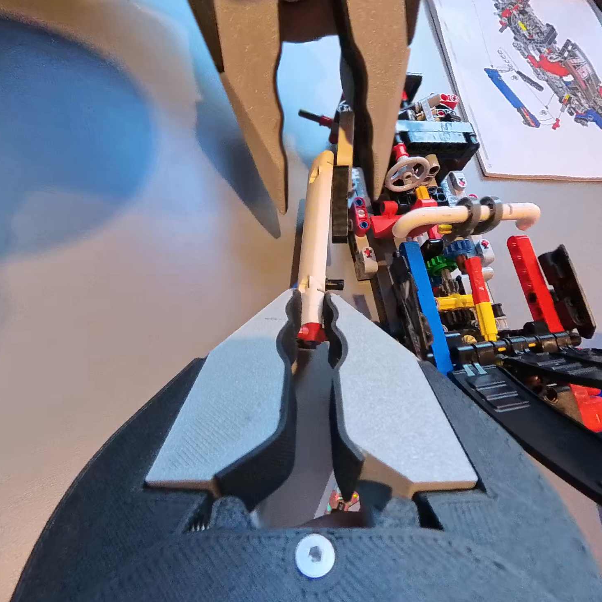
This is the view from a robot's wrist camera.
Query: Give me the range from the camera to the surface at column 487, row 324.
A: 0.16 meters B: 0.09 meters
Result: A
Query: I want to know how far the surface at column 51, row 32 is from the camera.
A: 2.68 meters B: 1.22 meters C: 0.55 meters D: 0.25 meters
Result: D
Query: Camera distance of the surface at column 435, row 504?
A: 0.12 meters B: 0.06 meters
Result: B
Query: Estimate how far from the lens the surface at column 204, row 5 is.
A: 0.14 meters B: 0.30 meters
Result: A
Query: Depth to the surface at column 340, row 423, please.
A: 0.07 meters B: 0.05 meters C: 0.11 meters D: 0.16 meters
Result: A
Query: Between the surface at column 38, row 470 and the surface at column 435, row 504, how far is it?
A: 0.82 meters B: 0.18 meters C: 0.08 meters D: 0.38 meters
Result: B
Query: How much farther into the scene does the surface at column 306, row 33 lie than the surface at column 38, row 470?
A: 0.02 meters B: 0.04 meters C: 0.01 meters
Result: B
Query: What is the true 3D distance from the surface at column 487, row 324 to the surface at column 340, row 423?
A: 0.12 meters B: 0.20 meters
Result: A
